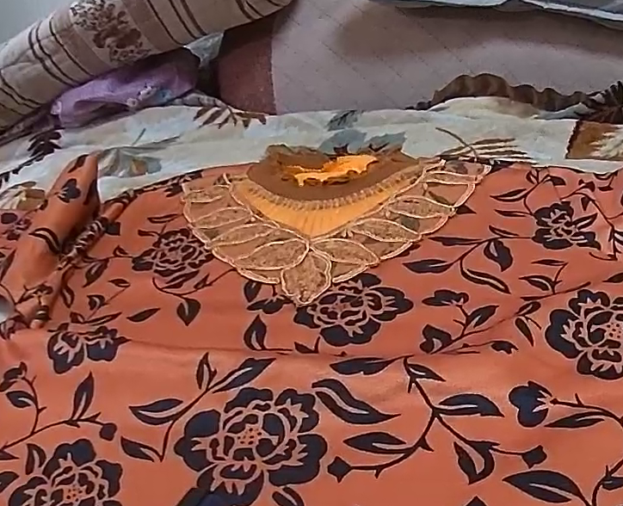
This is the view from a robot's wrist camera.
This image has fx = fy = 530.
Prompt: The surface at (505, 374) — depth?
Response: roughly 25 centimetres

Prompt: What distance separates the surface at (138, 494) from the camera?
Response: roughly 23 centimetres

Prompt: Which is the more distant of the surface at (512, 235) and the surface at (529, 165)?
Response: the surface at (529, 165)

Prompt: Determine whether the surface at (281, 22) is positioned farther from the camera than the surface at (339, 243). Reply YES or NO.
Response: YES

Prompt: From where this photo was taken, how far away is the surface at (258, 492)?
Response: roughly 22 centimetres

